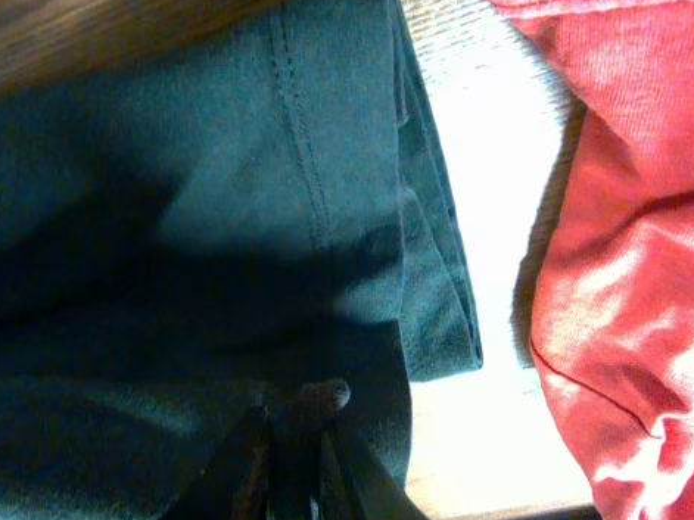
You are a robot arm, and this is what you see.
quick q: the point at x=89, y=290 under 92 millimeters from the cam?
(a) Yes
(b) No
(b) No
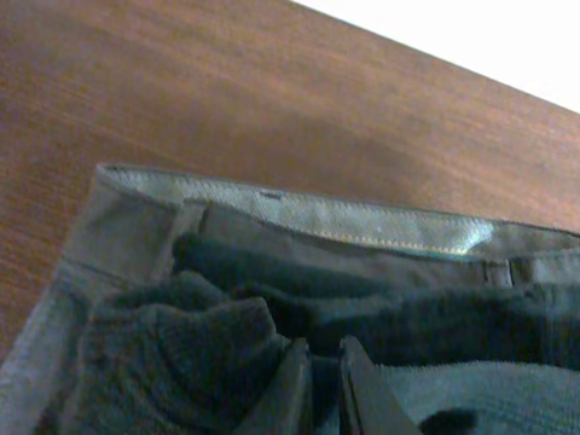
quick q: the point at x=265, y=106 under 400 millimeters from the cam?
(a) No
(b) Yes
(b) Yes
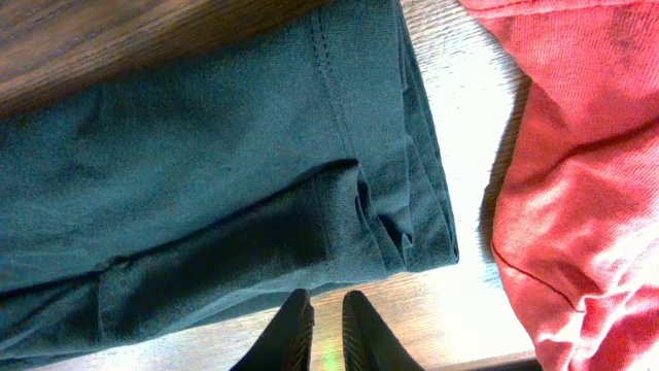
quick q: the point at x=494, y=88 under 300 millimeters from the cam?
(a) Yes
(b) No
(a) Yes
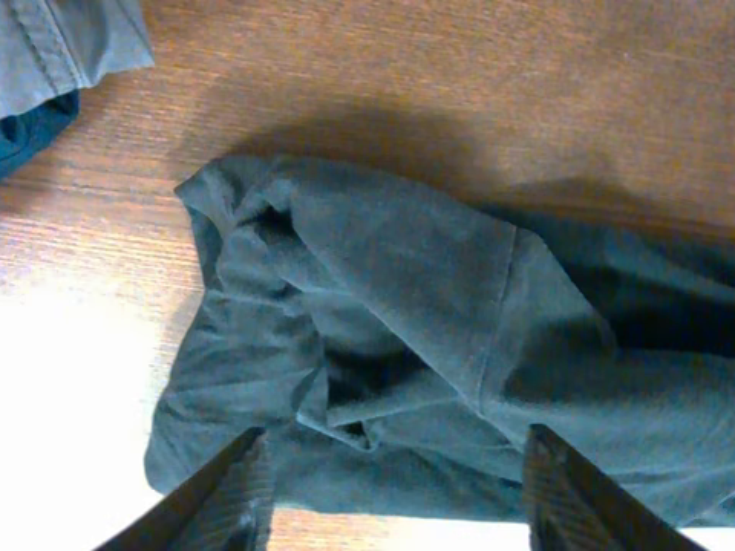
quick q: the point at x=377, y=378 under 100 millimeters from the cam?
(a) Yes
(b) No
(b) No
